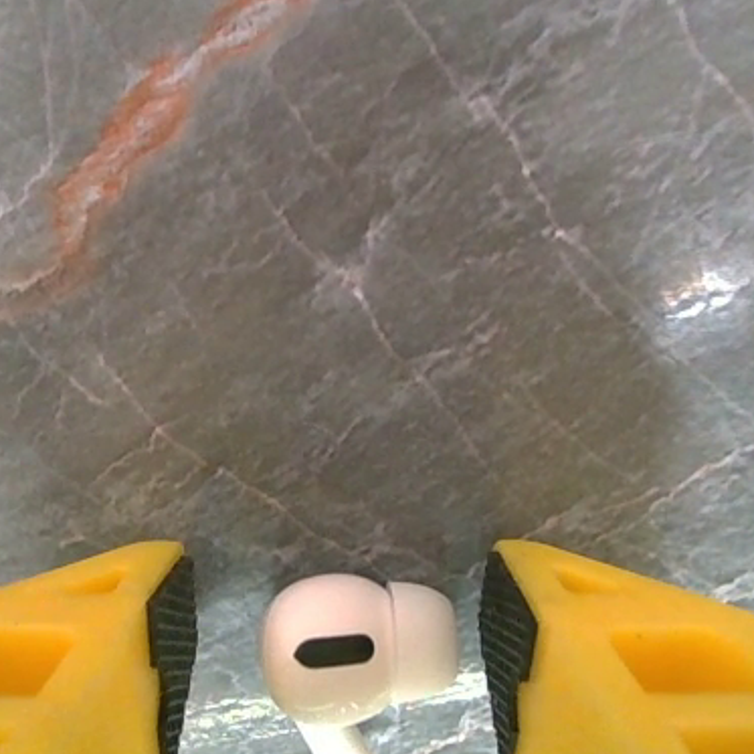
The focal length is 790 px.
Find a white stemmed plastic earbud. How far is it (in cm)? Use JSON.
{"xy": [352, 645], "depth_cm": 8.2}
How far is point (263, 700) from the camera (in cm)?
10.1
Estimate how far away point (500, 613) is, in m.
0.084
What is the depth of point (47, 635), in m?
0.071
